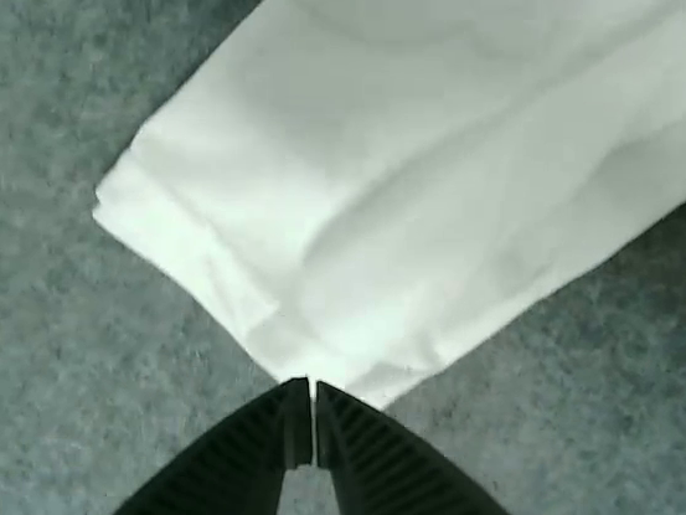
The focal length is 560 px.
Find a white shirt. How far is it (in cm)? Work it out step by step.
Location: (444, 186)
Edges: (97, 204), (680, 204)
Size in pixels = 680 - 97 = 583 px
Actual size ≈ 20.3 cm
Distance = focal length * actual size / size in pixels = 560 * 20.3 / 583 = 19.5 cm
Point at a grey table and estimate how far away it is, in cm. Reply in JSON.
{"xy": [49, 374], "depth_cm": 23.3}
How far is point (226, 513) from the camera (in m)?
0.090
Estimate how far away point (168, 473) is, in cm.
9.8
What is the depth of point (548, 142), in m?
0.183
